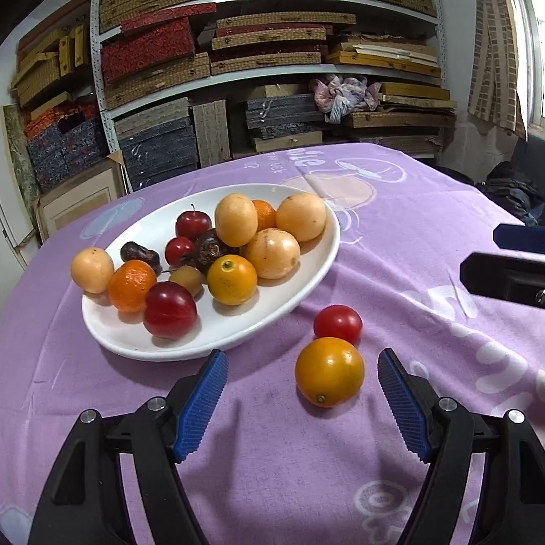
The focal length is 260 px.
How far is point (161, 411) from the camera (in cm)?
6.7
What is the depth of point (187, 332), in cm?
16.5
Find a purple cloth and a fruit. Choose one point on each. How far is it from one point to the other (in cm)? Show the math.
Purple cloth: pixel (280, 470), depth ≈ 11.4 cm
Fruit: pixel (328, 366), depth ≈ 12.4 cm
Gap in the image plane ≈ 6.5 cm
Depth gap = 12.4 - 11.4 = 1.0 cm
Total distance = √(gap in the image plane² + depth gap²) = √(6.5² + 1.0²) = 6.6 cm
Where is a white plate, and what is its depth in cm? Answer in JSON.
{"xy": [221, 326], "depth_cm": 18.0}
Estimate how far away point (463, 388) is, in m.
0.135
